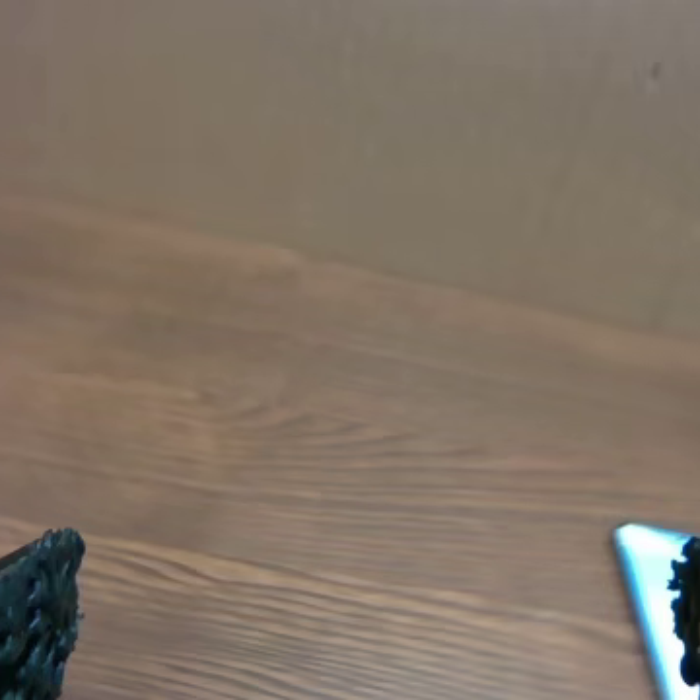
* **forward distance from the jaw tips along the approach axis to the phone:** 20.1 cm.
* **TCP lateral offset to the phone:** 14.9 cm to the right.
